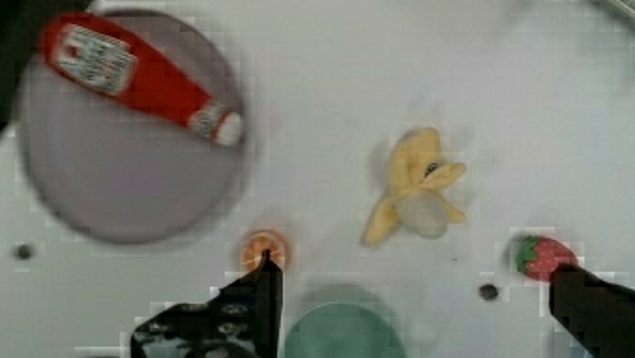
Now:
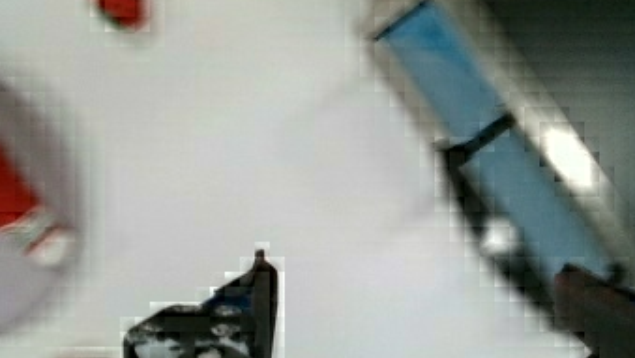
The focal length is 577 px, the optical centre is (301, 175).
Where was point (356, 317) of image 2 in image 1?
out of view
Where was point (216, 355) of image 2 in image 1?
on the gripper
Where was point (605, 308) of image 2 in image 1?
on the gripper
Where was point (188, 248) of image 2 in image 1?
out of view
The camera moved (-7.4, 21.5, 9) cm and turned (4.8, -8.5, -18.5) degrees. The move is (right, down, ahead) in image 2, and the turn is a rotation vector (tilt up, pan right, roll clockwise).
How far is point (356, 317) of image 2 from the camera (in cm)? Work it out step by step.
In image 1: out of view, so can't triangulate
Estimated depth ≈ 48.4 cm
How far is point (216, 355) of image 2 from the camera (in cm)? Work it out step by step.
In image 1: it moves with the camera, so can't triangulate
Estimated depth ≈ 10.3 cm
